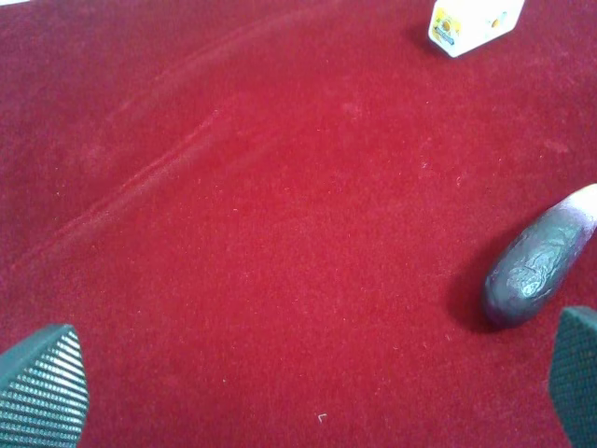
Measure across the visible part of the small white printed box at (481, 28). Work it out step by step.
True size ≈ 8.7 cm
Edge pixels: (428, 28), (513, 28)
Size in the image = 513 - 428 = 85 px
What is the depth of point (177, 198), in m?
0.44
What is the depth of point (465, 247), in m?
0.42
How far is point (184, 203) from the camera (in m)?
0.44
